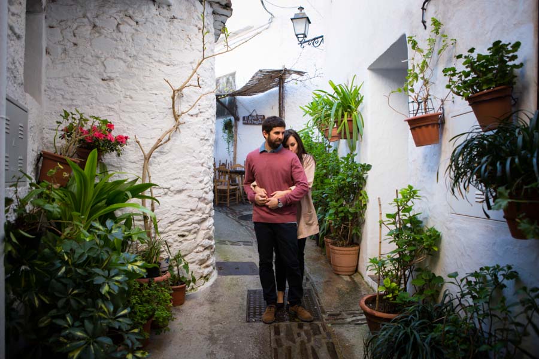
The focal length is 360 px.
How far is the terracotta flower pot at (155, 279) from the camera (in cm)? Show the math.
Endpoints: (138, 281), (170, 273)
Actual size ≈ 28.1 cm
Size in the image = √((170 - 138)² + (281 - 273)²) = 33 px
Distance = focal length × actual size / size in the image = 360 × 28.1 / 33 = 306.5 cm
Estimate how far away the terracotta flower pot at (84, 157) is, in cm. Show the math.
Endpoints: (76, 156), (101, 156)
Actual size ≈ 21.1 cm
Size in the image = 101 - 76 = 25 px
Distance = focal length × actual size / size in the image = 360 × 21.1 / 25 = 303.8 cm
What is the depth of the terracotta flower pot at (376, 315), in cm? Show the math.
Endpoints: (364, 296), (385, 323)
Actual size ≈ 24.5 cm
Size in the image = √((385 - 364)² + (323 - 296)²) = 34 px
Distance = focal length × actual size / size in the image = 360 × 24.5 / 34 = 259.4 cm
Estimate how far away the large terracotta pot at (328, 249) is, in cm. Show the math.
Endpoints: (328, 237), (328, 261)
Actual size ≈ 31.9 cm
Size in the image = 261 - 237 = 24 px
Distance = focal length × actual size / size in the image = 360 × 31.9 / 24 = 478.5 cm
